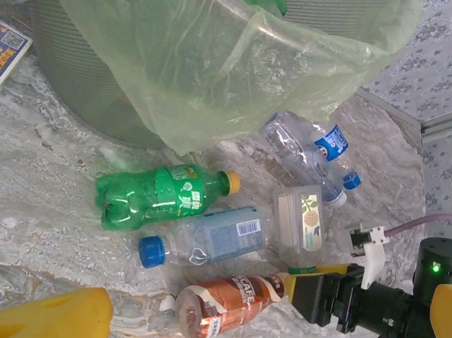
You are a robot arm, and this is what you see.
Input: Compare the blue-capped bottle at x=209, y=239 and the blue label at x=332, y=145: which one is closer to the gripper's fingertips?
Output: The blue-capped bottle
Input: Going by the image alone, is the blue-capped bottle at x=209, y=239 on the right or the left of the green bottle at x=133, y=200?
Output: Right
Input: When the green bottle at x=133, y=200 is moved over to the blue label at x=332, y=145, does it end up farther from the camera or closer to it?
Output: Farther
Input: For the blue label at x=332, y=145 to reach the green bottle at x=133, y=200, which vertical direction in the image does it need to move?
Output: Down
